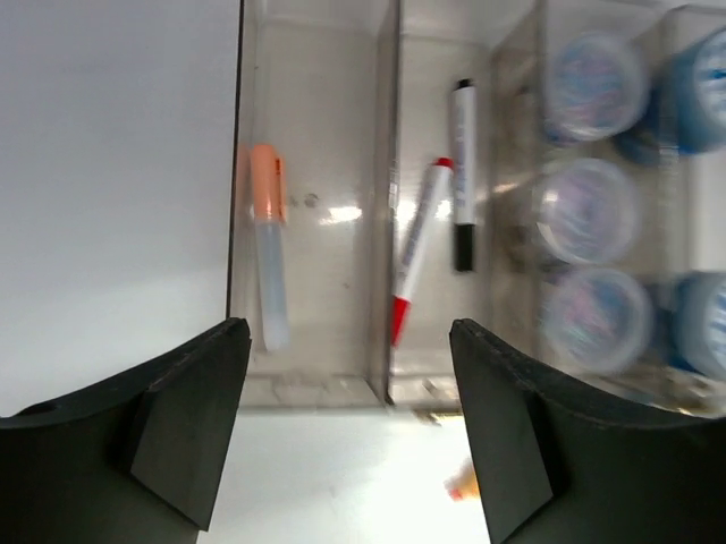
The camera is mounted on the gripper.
Give me the range from the camera to the orange-capped marker at x=269, y=243. -> 268 mm
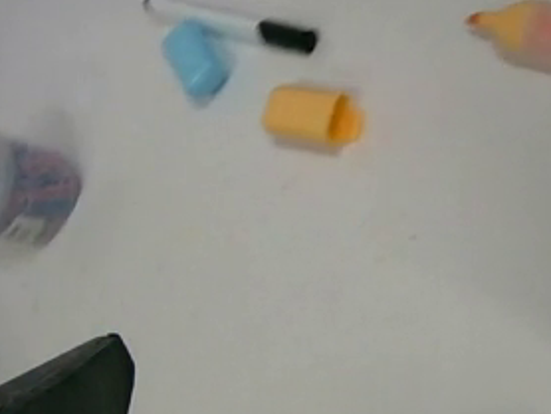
Give me the range from the camera to the blue stub at x=197, y=60. -> 400 mm
